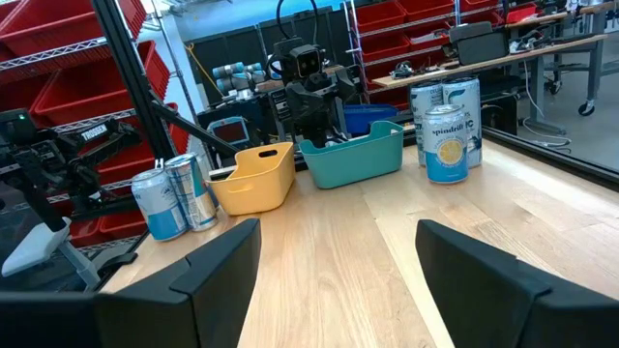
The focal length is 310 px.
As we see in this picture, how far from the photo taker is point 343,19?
11.654 ft

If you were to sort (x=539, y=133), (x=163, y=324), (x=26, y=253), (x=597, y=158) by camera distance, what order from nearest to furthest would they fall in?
(x=163, y=324) → (x=26, y=253) → (x=597, y=158) → (x=539, y=133)

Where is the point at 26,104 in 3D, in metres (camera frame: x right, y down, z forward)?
(-1.497, -0.378, 1.635)

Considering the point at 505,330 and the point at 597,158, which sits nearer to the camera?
the point at 505,330

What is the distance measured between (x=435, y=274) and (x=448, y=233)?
0.042 ft

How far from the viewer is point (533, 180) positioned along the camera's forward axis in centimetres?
47.3

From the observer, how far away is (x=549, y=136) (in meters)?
2.870

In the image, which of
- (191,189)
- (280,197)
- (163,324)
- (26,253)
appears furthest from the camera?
(26,253)

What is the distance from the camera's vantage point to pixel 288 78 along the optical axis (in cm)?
63.3

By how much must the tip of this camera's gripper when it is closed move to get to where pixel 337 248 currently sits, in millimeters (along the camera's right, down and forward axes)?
(25, 80, 317)

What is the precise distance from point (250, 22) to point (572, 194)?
4.269 metres

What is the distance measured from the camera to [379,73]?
356.1cm

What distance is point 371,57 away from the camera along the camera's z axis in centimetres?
349.5

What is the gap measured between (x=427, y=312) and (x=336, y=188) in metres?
0.345

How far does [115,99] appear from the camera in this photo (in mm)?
1556

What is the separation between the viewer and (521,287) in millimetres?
62

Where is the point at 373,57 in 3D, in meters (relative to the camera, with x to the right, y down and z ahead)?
(0.707, -1.331, 3.493)

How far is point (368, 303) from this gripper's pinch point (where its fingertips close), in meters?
0.245

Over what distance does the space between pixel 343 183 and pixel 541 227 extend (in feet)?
1.075

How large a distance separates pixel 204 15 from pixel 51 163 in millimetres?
3865

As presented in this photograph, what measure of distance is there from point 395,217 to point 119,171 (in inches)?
65.70

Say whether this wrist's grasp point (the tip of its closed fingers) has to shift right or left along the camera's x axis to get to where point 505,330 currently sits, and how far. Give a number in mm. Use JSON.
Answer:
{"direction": "right", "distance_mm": 30}

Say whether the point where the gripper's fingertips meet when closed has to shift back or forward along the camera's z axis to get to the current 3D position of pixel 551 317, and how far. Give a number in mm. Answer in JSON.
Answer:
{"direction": "back", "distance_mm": 55}

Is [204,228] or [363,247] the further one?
[204,228]

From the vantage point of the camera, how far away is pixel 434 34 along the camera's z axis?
3.404m

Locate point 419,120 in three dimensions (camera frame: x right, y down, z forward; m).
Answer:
(0.202, -0.104, 0.581)

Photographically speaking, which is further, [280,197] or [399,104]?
[399,104]
